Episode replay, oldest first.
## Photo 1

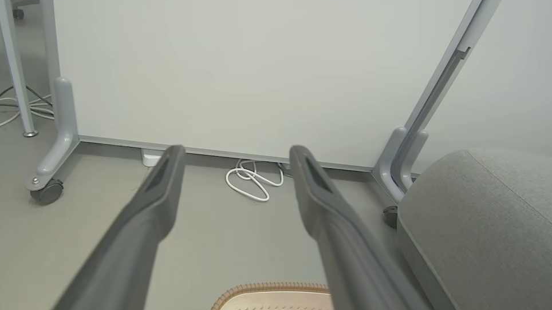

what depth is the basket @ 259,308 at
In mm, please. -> 448
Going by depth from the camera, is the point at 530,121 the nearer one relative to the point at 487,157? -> No
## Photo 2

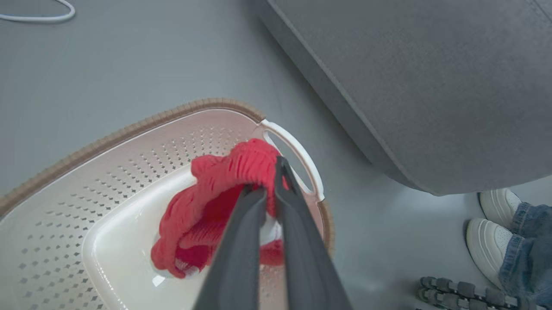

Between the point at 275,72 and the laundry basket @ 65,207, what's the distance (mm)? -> 406
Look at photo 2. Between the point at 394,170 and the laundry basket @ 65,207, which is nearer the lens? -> laundry basket @ 65,207
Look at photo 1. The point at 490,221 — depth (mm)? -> 504
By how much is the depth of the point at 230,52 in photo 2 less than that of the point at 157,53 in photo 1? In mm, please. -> 177
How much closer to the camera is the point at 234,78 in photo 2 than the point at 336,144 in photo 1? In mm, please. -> 447
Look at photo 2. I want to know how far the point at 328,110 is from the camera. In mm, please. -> 474
